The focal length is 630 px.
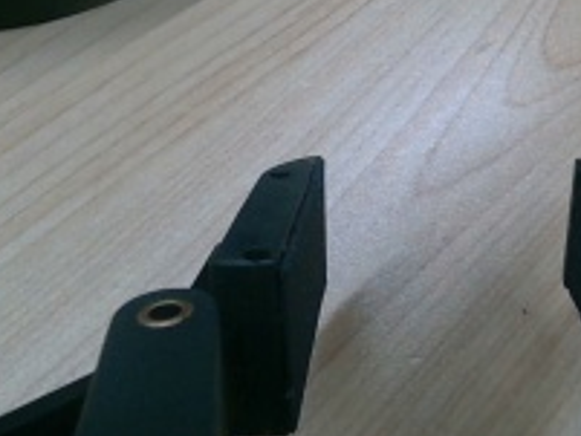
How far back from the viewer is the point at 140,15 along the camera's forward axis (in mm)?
161

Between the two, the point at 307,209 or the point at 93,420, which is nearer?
the point at 93,420

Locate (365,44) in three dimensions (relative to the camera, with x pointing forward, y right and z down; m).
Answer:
(0.147, 0.018, -0.041)

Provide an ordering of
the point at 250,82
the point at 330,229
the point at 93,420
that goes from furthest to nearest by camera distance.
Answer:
1. the point at 250,82
2. the point at 330,229
3. the point at 93,420

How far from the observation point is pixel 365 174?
0.426ft

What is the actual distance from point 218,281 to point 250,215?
0.012 meters

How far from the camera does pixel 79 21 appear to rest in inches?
6.41

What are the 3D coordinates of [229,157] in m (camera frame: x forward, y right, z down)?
(0.137, -0.012, -0.013)

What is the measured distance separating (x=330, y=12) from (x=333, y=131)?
0.036 m

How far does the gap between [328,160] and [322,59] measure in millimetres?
28

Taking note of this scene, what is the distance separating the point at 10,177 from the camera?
143mm

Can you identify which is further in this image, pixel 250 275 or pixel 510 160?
pixel 510 160

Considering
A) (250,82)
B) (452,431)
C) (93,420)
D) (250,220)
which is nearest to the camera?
(93,420)

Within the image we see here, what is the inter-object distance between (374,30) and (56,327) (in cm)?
9.4

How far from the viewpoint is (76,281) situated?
129 millimetres

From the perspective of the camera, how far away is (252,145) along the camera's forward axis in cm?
13.8

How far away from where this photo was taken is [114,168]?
0.140m

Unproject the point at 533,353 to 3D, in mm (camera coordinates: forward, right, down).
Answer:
(108, 43, 24)

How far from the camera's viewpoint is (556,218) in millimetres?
118

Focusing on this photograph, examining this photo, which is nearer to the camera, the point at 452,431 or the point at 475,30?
the point at 452,431

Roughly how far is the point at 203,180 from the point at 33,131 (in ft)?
0.138

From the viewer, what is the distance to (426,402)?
10.7 centimetres

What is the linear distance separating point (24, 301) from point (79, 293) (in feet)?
0.034
